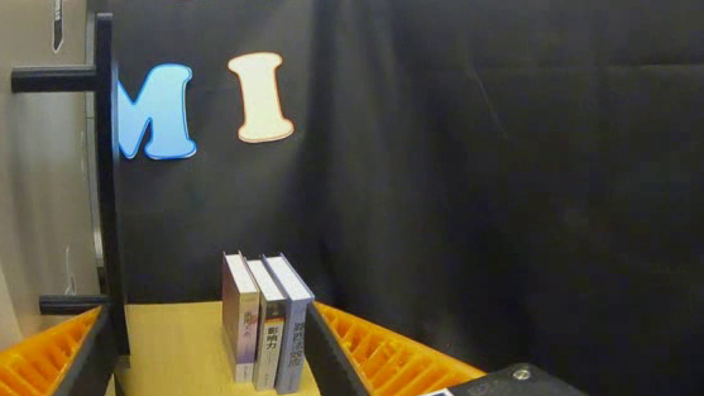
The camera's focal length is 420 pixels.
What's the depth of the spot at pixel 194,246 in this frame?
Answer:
Around 94.5 cm.
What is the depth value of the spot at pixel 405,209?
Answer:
Around 104.1 cm.
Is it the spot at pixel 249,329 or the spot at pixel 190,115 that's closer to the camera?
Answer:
The spot at pixel 249,329.
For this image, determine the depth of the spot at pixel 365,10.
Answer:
Around 109.9 cm.
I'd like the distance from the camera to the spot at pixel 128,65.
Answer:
Around 82.1 cm.
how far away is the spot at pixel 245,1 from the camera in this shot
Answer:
Around 102.3 cm.
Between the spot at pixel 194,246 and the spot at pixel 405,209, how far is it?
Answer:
Around 53.9 cm.
